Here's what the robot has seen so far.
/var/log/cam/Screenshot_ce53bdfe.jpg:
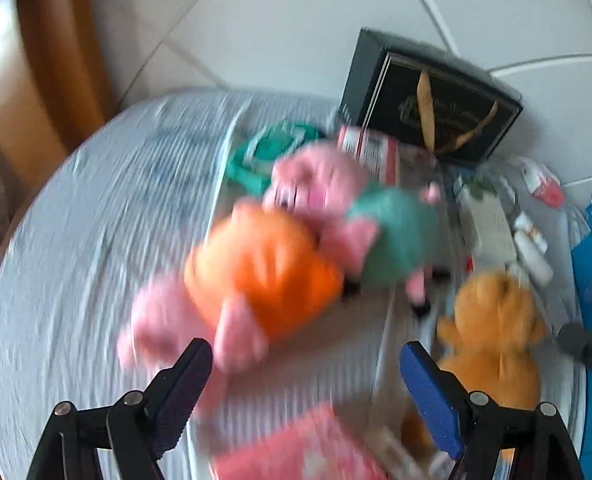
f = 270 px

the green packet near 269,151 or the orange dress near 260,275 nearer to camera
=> The orange dress, it seems.
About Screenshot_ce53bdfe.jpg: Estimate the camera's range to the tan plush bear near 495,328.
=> That's 17.9 centimetres.
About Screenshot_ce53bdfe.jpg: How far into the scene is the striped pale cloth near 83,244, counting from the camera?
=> Roughly 28.3 centimetres.
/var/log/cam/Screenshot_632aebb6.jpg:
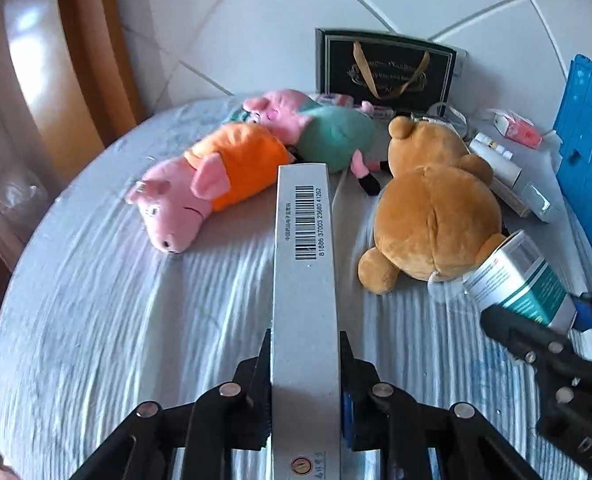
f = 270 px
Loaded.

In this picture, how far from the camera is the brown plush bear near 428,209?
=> 19.2 centimetres.
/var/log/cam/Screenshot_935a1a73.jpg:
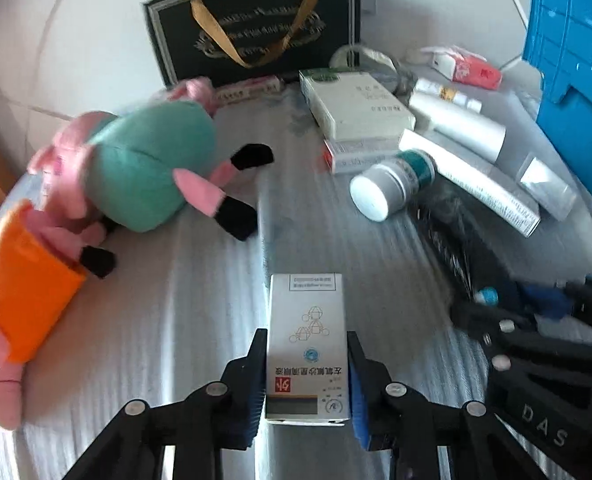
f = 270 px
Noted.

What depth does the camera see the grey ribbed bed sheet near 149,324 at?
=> Roughly 14.3 centimetres.
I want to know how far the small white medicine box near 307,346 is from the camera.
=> 9.6 centimetres or so.
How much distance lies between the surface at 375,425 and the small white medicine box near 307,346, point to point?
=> About 4.1 centimetres, straight-line.
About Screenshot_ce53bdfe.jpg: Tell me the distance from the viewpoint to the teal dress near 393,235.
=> I'd estimate 24.3 centimetres.
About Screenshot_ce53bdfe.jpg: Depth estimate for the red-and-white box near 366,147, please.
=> Its depth is about 34.6 centimetres.
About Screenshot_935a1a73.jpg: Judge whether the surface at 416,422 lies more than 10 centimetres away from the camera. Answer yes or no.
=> no
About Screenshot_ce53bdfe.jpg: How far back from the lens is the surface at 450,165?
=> 40.2 centimetres.
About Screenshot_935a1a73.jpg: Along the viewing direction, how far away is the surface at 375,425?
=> The camera is 6.1 centimetres from the surface at 375,425.
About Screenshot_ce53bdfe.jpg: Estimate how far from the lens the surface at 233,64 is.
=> 44.1 centimetres, roughly.
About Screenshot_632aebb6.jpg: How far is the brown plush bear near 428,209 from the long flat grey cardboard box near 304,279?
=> About 14.4 centimetres, straight-line.
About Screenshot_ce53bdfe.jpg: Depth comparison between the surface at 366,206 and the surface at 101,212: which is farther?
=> The surface at 101,212 is deeper.
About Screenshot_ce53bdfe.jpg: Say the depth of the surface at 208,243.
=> Maybe 23.2 centimetres.
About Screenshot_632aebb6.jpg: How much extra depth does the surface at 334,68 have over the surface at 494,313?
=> That's about 33.7 centimetres.
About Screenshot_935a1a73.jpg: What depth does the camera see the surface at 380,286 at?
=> Somewhere near 14.8 centimetres.
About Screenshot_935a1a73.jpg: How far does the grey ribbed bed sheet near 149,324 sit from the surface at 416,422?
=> roughly 15.1 centimetres
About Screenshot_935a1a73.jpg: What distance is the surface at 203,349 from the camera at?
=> Close to 13.3 centimetres.
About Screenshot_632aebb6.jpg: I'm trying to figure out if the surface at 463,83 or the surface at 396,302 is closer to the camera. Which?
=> The surface at 396,302 is closer.
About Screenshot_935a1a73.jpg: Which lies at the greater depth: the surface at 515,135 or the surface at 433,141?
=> Looks like the surface at 515,135.
